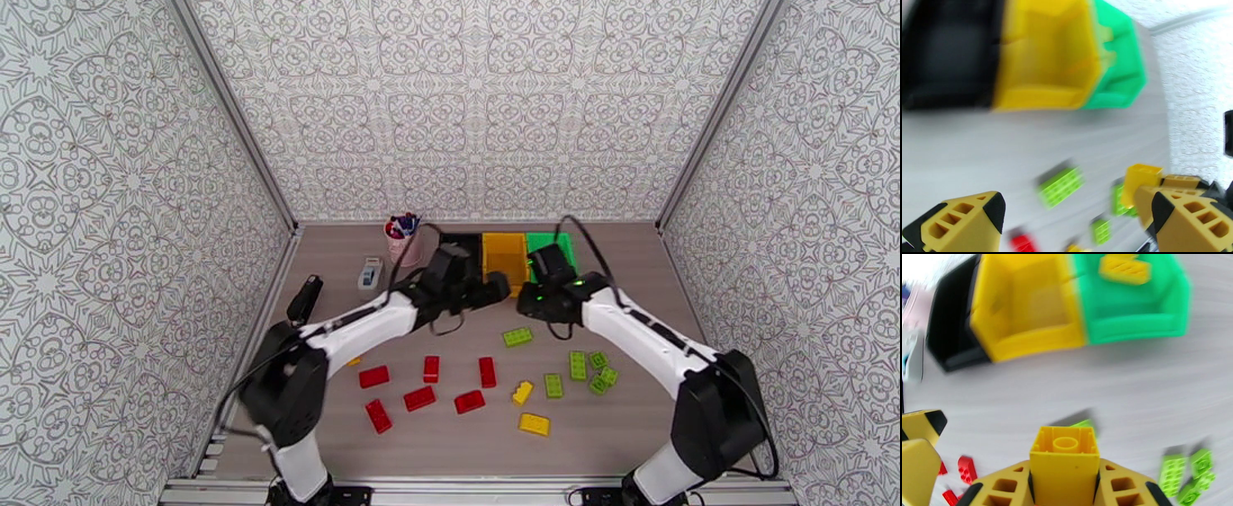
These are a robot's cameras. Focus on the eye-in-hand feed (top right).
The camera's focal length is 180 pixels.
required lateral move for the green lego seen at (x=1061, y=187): Left.
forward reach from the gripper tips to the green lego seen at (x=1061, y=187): 4.0 inches.
